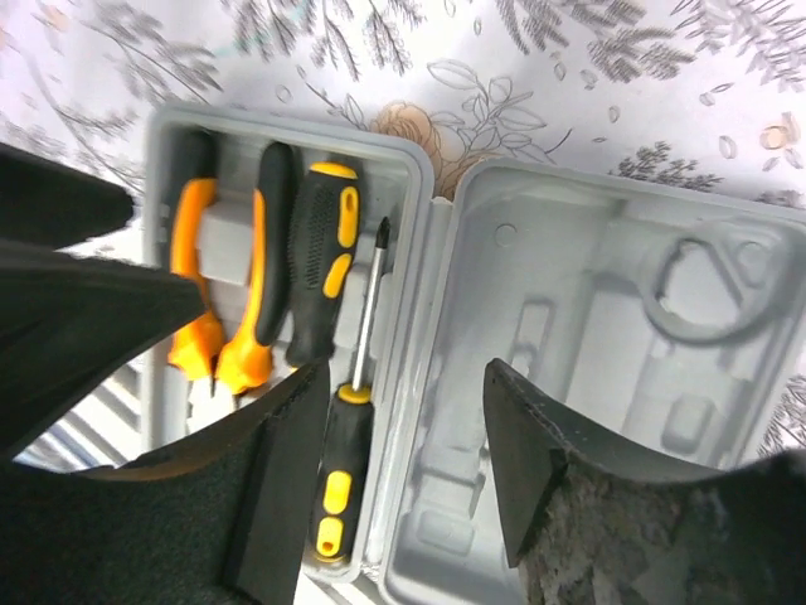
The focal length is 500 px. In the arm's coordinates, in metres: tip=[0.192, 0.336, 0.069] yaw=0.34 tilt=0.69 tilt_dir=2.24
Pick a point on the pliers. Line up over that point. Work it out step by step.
Pliers: pixel (239, 362)
Going straight down, the gripper lands at: (435, 332)
Gap right in the image ≈ -0.085 m
Gap up in the image ≈ -0.018 m
Image right, in the arm's axes = (cos(yaw), sin(yaw)) = (cos(0.34), sin(0.34)) = (0.943, 0.333)
Image up, in the arm's axes = (-sin(yaw), cos(yaw)) = (-0.333, 0.943)
Move = gap right × image right + gap up × image up = -0.085 × (0.943, 0.333) + (-0.018) × (-0.333, 0.943) = (-0.074, -0.045) m
New position = tip + move = (0.192, 0.336) + (-0.074, -0.045) = (0.118, 0.291) m
Length of the move = √((-0.074)² + (-0.045)²) = 0.087 m
Lined up to begin with (within 0.02 m)? 0.087 ≥ 0.02, so no
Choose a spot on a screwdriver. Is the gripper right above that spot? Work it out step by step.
Screwdriver: pixel (348, 435)
Going straight down, the gripper lands at: (435, 332)
Gap right in the image ≈ -0.037 m
Gap up in the image ≈ -0.047 m
Image right, in the arm's axes = (cos(yaw), sin(yaw)) = (cos(0.34), sin(0.34)) = (0.943, 0.333)
Image up, in the arm's axes = (-sin(yaw), cos(yaw)) = (-0.333, 0.943)
Move = gap right × image right + gap up × image up = -0.037 × (0.943, 0.333) + (-0.047) × (-0.333, 0.943) = (-0.019, -0.057) m
New position = tip + move = (0.192, 0.336) + (-0.019, -0.057) = (0.173, 0.279) m
Length of the move = √((-0.019)² + (-0.057)²) = 0.060 m
Lined up (within 0.02 m)? 0.060 ≥ 0.02, so no
